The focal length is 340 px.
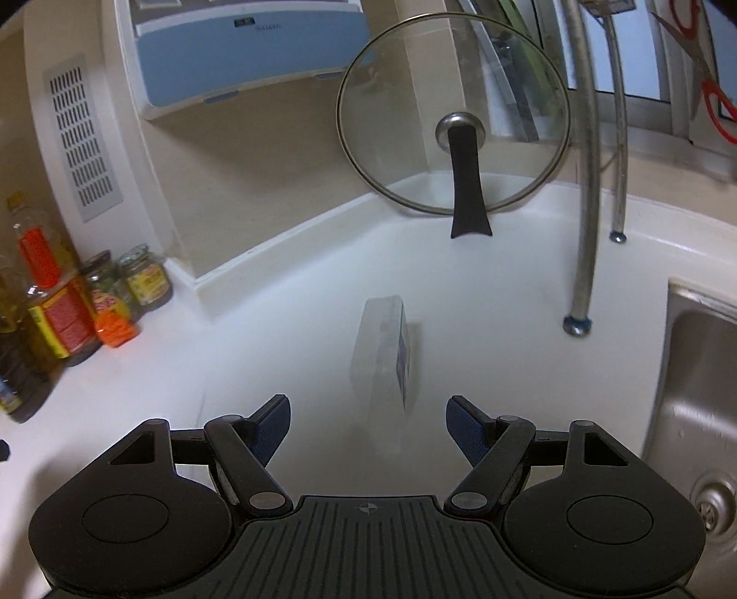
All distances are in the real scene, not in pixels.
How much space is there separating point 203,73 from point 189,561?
0.367 meters

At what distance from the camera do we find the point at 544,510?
5.0cm

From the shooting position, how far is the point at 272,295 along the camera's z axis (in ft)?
1.427

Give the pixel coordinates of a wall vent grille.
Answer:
[85, 143]

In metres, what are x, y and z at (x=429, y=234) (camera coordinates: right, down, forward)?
(0.095, -0.126, 0.495)

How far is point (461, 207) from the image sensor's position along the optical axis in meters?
0.440

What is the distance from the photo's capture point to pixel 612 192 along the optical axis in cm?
38.3

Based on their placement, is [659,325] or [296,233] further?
[296,233]

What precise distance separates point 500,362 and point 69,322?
574 mm

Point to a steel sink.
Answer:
(700, 369)

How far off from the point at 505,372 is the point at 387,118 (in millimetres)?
467

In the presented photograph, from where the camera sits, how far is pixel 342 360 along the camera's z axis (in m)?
0.305

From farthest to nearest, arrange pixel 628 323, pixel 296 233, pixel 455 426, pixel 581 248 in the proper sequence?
pixel 296 233
pixel 628 323
pixel 581 248
pixel 455 426

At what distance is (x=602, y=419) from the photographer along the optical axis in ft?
0.636

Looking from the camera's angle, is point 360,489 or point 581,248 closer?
point 360,489

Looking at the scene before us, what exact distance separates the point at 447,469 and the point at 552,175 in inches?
18.88

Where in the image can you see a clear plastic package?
[385,350]

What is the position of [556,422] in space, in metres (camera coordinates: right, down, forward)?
(0.132, 0.071, 0.204)

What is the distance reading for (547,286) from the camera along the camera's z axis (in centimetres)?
33.3

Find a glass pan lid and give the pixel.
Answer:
(454, 120)

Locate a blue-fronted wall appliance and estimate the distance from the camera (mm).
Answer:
(249, 51), 263 mm

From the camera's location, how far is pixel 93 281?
40.6 cm
